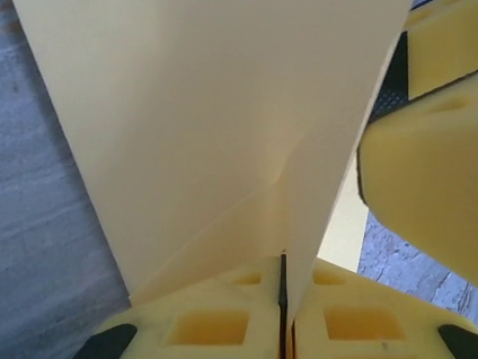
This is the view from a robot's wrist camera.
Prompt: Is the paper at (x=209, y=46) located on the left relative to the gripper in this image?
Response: Yes.

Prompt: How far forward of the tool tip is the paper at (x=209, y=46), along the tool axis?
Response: About 0.02 metres.

